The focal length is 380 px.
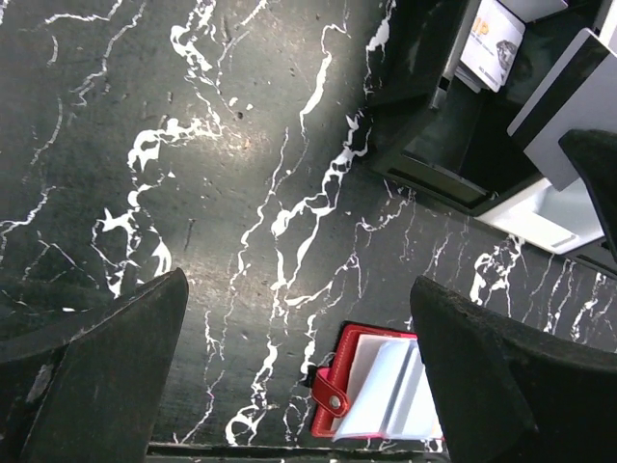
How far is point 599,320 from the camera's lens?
46.8 centimetres

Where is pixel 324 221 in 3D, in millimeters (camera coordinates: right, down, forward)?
(18, -10, 300)

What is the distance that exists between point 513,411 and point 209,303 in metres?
0.228

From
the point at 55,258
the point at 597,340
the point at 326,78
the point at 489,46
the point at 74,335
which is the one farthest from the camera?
the point at 597,340

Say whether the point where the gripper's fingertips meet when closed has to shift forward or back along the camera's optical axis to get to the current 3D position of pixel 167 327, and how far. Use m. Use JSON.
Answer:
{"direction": "back", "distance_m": 0.021}

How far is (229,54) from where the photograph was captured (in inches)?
9.90

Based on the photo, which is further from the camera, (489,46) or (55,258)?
(489,46)

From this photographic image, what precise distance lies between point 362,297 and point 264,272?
0.305 ft

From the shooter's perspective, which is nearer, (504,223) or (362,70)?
(362,70)

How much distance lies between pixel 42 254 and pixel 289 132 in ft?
0.590

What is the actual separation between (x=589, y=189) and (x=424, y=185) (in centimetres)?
11.1

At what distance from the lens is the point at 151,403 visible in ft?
0.383

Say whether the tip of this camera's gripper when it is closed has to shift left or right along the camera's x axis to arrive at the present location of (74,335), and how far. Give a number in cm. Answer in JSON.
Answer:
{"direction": "left", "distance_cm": 4.9}

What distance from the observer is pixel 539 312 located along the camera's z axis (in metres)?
0.421

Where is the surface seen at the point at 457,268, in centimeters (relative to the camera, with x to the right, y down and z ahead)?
(15.0, 3.3, 36.2)

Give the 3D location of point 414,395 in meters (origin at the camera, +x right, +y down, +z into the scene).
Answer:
(0.105, 0.151, 0.351)

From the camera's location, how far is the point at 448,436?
110 millimetres

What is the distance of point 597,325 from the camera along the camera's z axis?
468 mm

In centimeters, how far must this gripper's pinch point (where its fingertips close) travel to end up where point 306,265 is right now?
15.1

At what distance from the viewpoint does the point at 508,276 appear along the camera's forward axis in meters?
0.391

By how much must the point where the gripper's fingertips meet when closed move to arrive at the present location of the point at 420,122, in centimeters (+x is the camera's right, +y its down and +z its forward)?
(7.6, -8.8, 8.5)

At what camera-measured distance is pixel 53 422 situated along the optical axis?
2.81 inches

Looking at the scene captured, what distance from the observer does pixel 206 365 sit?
283mm

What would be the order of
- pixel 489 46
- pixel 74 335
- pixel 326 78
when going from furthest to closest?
pixel 489 46
pixel 326 78
pixel 74 335

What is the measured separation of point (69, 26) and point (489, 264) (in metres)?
0.391

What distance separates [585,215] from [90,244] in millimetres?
415

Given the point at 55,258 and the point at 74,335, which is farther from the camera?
the point at 55,258
